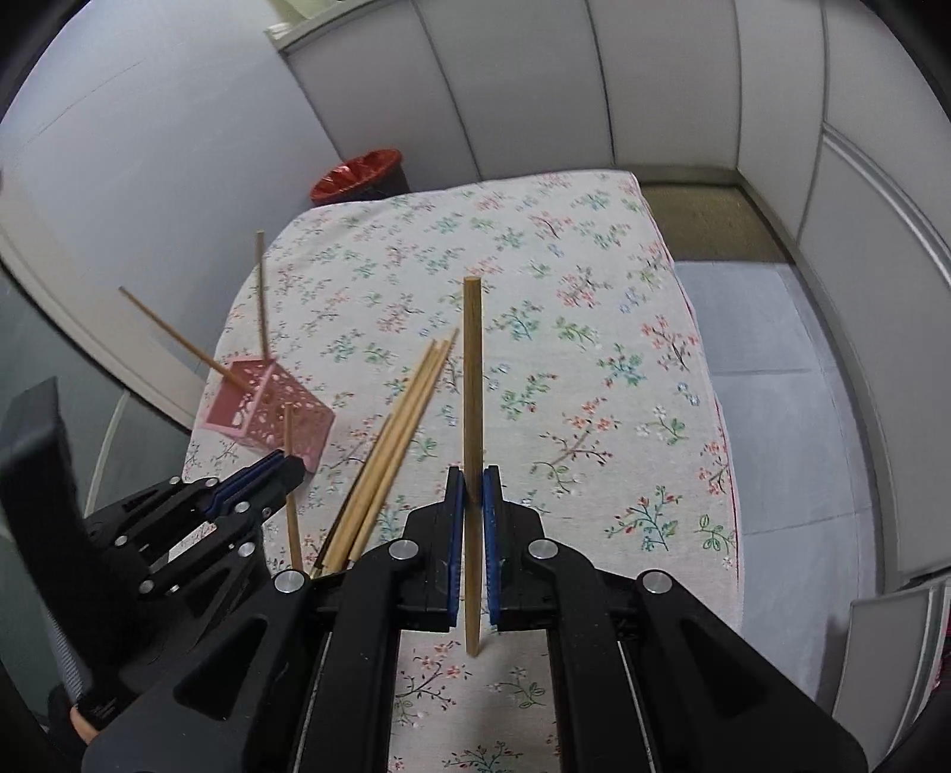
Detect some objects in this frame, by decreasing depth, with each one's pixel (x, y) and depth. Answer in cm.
1. red trash bin: [378, 174]; 72.7 cm
2. pink pen holder: [255, 418]; 25.1 cm

